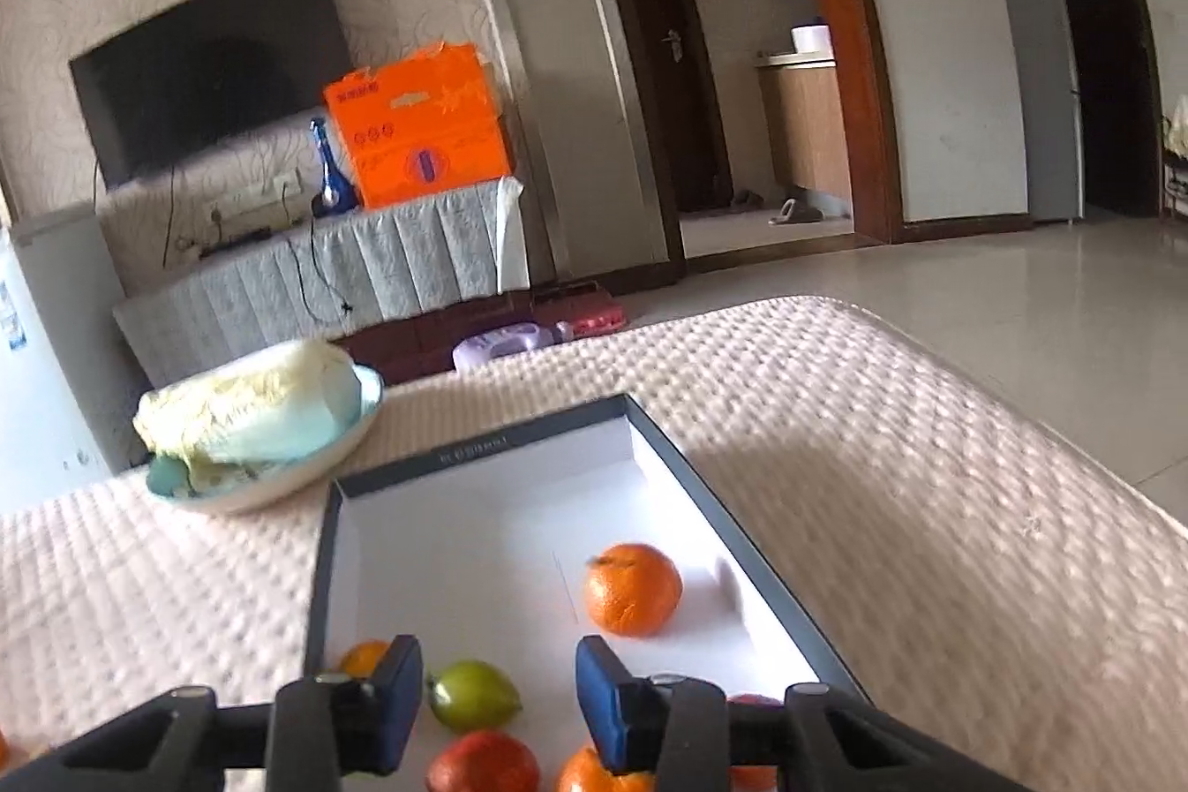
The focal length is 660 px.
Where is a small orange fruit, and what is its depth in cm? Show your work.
Pixel: (631, 583)
Opposite edges: (586, 579), (680, 600)
Size in the image = sqrt((680 - 586)^2 + (600 - 579)^2) = 96 px
True size: about 3.9 cm
Depth = focal length * true size / size in the image = 660 * 3.9 / 96 = 26.8 cm
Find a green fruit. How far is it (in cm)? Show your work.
Pixel: (469, 695)
Opposite edges: (436, 716), (508, 678)
Size in the image = sqrt((508 - 436)^2 + (716 - 678)^2) = 81 px
True size: about 3.0 cm
Depth = focal length * true size / size in the image = 660 * 3.0 / 81 = 24.4 cm
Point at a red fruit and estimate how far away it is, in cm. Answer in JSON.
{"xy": [484, 782], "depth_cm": 18.6}
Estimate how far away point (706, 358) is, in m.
0.470
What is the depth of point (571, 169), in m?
1.913
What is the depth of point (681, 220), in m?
2.903
